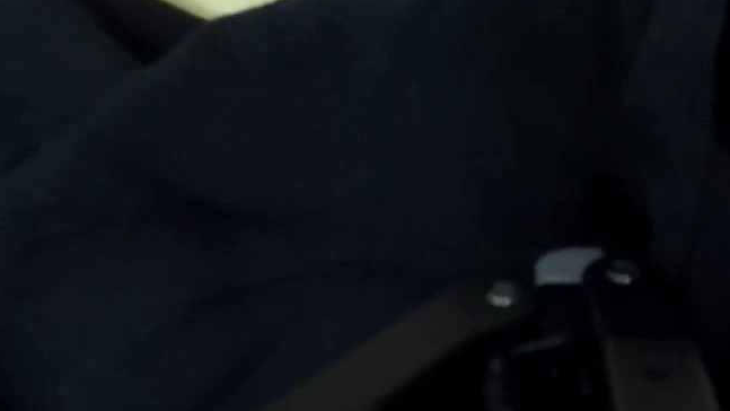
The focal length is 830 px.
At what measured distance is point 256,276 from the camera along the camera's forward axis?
17.8 cm

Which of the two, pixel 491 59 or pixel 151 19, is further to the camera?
pixel 151 19

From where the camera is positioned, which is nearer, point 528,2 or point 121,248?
point 528,2

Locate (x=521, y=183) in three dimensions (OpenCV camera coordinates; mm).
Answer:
(30, -4, 156)

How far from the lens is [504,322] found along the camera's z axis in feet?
0.37

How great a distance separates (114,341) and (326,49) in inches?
3.02

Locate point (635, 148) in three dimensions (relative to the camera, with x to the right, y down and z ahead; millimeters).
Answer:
(44, -9, 130)

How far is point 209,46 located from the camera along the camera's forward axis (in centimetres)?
17.0

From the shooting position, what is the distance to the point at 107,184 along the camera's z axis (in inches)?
7.05

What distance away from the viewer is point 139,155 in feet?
0.58

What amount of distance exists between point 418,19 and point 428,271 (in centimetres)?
5.0

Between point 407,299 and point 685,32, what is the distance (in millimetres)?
77

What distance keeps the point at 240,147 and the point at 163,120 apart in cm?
1.6

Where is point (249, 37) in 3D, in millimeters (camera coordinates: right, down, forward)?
(-22, -33, 169)

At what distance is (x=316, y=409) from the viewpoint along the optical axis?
9.9cm

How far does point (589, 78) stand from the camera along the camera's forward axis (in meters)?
0.15

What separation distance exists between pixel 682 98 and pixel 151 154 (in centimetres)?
10.5

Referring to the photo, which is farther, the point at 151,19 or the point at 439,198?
the point at 151,19

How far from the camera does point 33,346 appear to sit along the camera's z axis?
0.19 metres

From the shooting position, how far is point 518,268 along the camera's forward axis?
0.526 feet
